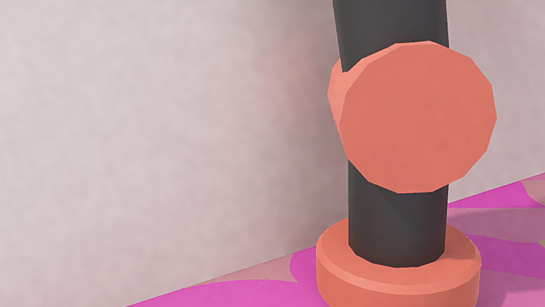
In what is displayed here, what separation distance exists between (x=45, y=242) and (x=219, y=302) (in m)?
0.123

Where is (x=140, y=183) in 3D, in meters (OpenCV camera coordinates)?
(-0.090, 0.020, 0.325)

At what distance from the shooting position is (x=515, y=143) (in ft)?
1.655

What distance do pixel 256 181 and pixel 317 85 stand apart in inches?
3.42

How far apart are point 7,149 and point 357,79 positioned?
0.207 metres

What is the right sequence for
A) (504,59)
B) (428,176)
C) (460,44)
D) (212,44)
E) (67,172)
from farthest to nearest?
1. (504,59)
2. (460,44)
3. (212,44)
4. (67,172)
5. (428,176)

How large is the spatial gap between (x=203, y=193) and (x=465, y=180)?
0.277 metres

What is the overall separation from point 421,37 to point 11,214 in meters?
0.263

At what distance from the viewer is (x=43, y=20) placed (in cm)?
27.4

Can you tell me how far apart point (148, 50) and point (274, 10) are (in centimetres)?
9.4

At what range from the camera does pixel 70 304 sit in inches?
12.72

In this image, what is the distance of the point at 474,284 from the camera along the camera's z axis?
0.305m

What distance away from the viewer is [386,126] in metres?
0.265

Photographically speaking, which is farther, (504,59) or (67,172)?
(504,59)

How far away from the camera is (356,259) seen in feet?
1.052

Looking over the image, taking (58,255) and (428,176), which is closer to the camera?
(428,176)

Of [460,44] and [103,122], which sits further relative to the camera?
[460,44]

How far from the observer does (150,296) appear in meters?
0.350

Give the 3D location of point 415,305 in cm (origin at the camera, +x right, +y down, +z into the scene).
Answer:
(8.6, 9.1, 28.9)

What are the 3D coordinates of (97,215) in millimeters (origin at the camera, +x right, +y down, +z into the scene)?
(-116, 41, 316)

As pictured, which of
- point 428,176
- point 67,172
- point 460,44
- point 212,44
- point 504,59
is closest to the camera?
point 428,176

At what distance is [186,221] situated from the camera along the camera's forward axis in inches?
13.71

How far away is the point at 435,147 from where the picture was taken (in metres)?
0.268
